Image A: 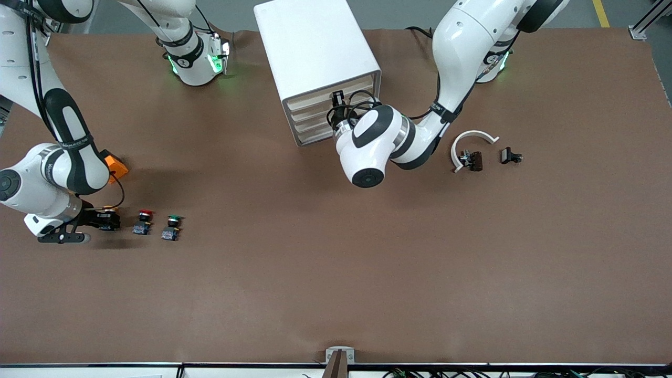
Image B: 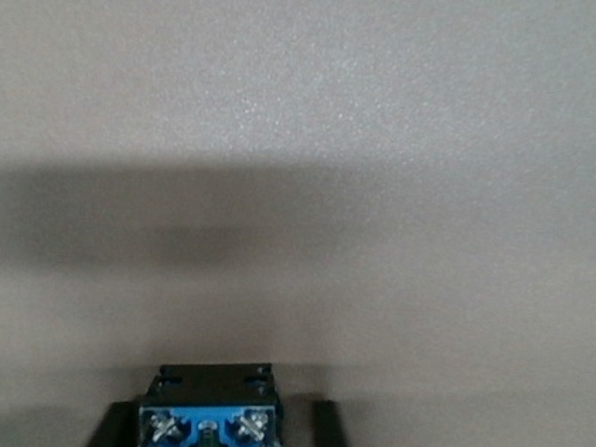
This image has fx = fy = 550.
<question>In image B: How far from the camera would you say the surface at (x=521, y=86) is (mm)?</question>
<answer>Approx. 159 millimeters</answer>
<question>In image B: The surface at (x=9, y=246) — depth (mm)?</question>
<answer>Approx. 150 millimeters</answer>
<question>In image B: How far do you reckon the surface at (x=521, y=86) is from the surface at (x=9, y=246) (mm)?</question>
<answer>Approx. 152 millimeters</answer>
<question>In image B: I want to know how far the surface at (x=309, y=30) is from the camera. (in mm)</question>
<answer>Approx. 151 millimeters</answer>
